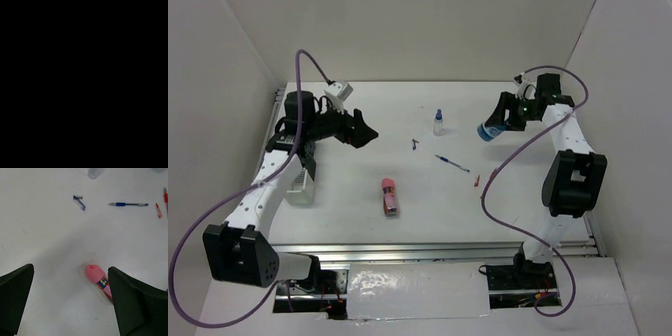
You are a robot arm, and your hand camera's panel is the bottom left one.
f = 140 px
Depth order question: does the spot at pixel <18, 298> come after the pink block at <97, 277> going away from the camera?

no

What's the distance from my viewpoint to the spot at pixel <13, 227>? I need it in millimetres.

Estimated at 330 millimetres.

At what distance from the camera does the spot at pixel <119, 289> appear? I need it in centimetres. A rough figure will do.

Around 11 centimetres.

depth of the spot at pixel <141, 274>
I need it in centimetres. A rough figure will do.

Around 42 centimetres.

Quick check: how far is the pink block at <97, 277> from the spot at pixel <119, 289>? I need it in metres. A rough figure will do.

Roughly 0.23 metres in a straight line.

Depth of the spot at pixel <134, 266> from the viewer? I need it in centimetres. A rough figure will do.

Approximately 42 centimetres.

